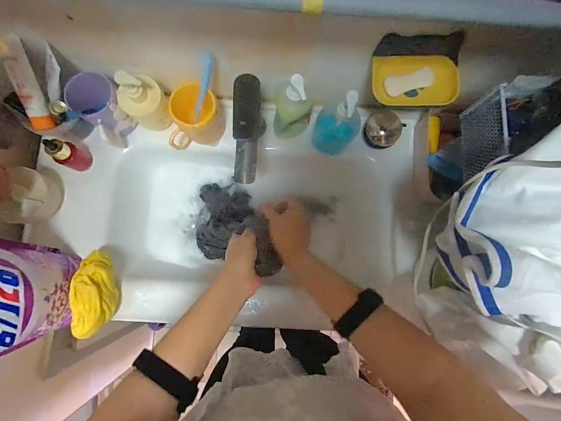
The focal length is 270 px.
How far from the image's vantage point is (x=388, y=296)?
0.56 m

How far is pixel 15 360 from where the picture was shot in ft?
2.00

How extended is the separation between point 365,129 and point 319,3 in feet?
1.17

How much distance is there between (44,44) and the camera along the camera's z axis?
46.7cm

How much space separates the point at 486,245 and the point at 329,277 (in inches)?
7.52

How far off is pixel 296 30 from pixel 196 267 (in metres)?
0.52

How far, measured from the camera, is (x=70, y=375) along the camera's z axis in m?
0.75

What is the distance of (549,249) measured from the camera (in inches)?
11.17

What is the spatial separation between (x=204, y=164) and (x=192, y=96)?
0.18 metres

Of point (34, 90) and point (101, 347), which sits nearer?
point (34, 90)

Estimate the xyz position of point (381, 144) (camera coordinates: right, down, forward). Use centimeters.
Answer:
(21.4, -13.9, 58.1)

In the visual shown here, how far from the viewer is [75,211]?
57.0cm

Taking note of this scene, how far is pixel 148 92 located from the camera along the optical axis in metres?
0.51

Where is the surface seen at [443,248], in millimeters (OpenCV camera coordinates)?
(217, 50, 365)

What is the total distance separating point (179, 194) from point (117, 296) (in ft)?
0.83

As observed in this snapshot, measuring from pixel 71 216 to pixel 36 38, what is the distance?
0.32 m

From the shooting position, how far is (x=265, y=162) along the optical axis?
2.121 feet

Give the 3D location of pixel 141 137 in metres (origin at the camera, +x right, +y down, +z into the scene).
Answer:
(-0.305, -0.159, 0.599)

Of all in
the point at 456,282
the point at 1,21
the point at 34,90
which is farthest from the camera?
the point at 34,90

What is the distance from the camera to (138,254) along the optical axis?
1.988 ft

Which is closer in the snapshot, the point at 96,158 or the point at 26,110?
the point at 26,110

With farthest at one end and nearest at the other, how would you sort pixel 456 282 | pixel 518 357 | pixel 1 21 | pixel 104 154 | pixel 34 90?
1. pixel 104 154
2. pixel 34 90
3. pixel 1 21
4. pixel 456 282
5. pixel 518 357

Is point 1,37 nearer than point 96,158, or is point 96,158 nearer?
point 1,37
